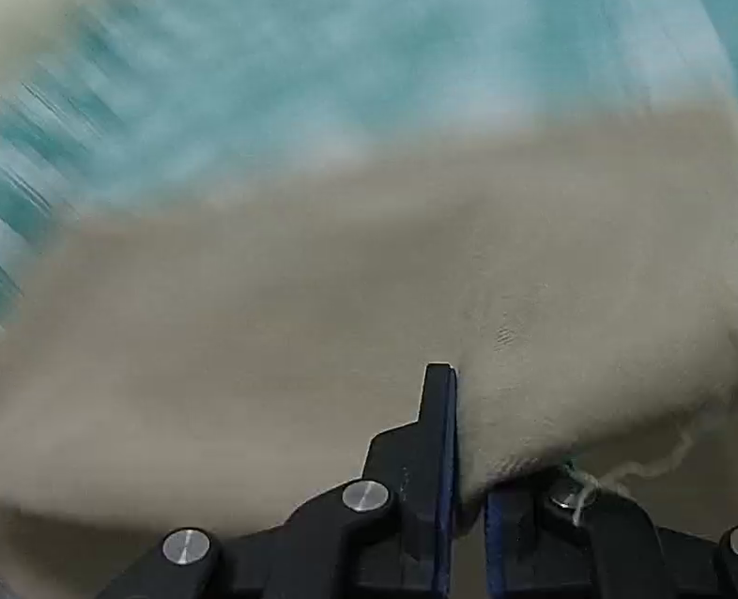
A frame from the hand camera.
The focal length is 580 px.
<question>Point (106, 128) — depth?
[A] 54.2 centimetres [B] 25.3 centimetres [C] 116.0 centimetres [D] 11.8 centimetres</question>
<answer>C</answer>
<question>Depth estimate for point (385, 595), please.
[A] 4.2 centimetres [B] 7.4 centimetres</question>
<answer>B</answer>
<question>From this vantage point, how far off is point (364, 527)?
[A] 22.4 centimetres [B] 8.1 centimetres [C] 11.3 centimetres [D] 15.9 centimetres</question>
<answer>B</answer>
